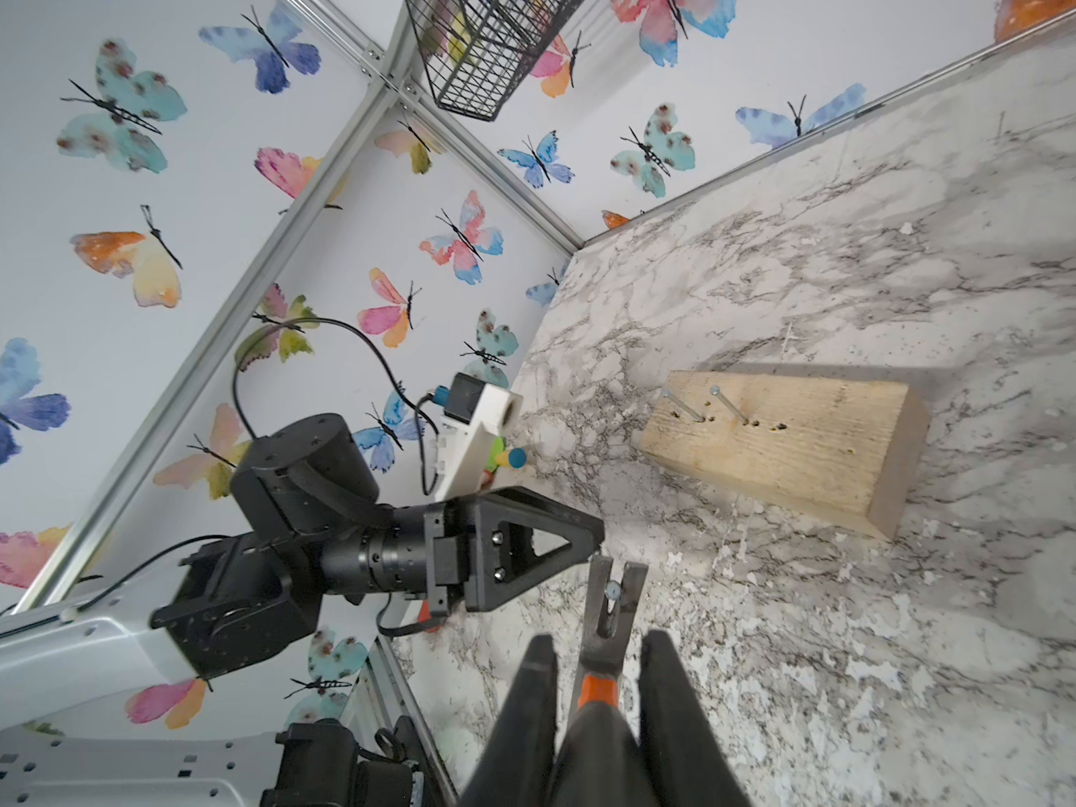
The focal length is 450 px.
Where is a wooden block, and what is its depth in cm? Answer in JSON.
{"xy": [823, 455], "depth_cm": 27.8}
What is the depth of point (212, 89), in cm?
60.9
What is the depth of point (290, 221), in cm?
63.4
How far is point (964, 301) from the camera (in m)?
0.297
